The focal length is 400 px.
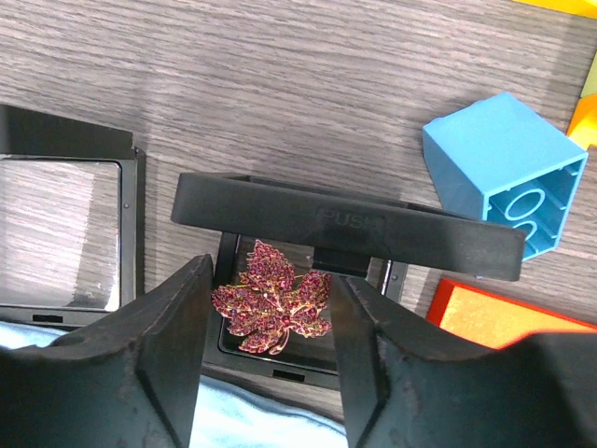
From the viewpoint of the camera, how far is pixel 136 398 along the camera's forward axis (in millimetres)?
69

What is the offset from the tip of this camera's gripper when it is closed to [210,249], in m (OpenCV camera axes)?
(-0.024, -0.007, 0.009)

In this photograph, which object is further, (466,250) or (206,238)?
(206,238)

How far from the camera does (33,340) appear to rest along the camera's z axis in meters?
0.15

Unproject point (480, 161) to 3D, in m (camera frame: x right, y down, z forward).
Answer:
(0.056, -0.019, 0.127)

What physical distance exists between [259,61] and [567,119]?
11.8 centimetres

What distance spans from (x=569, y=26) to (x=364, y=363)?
0.488 feet

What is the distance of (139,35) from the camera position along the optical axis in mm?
151

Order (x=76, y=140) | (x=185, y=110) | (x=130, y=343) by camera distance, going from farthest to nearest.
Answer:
(x=185, y=110) > (x=76, y=140) > (x=130, y=343)

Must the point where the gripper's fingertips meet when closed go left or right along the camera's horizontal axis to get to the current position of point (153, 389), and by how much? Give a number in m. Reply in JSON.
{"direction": "left", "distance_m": 0.018}

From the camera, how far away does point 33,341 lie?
14.6 centimetres

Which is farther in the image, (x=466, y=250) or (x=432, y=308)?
(x=432, y=308)

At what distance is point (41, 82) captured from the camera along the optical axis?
0.496ft

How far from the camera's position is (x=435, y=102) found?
15.5 centimetres

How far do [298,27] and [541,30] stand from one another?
91mm

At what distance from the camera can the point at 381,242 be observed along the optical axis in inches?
3.33

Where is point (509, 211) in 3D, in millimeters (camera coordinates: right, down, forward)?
(70, -4, 137)

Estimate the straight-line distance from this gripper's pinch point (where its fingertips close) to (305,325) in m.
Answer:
0.02

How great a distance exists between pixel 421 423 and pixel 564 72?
0.15 metres

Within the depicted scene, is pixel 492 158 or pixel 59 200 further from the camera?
pixel 59 200

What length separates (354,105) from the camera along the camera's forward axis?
0.15 m

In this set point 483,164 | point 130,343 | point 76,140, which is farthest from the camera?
point 483,164

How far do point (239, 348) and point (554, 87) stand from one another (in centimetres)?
15.6

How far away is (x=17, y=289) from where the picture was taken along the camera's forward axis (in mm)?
155

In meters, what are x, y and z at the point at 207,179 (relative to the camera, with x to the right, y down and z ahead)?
(-0.020, -0.009, 0.085)

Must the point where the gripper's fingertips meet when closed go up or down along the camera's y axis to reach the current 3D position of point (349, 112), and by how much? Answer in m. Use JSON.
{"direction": "up", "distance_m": 0.060}

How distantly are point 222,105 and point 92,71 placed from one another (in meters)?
0.05
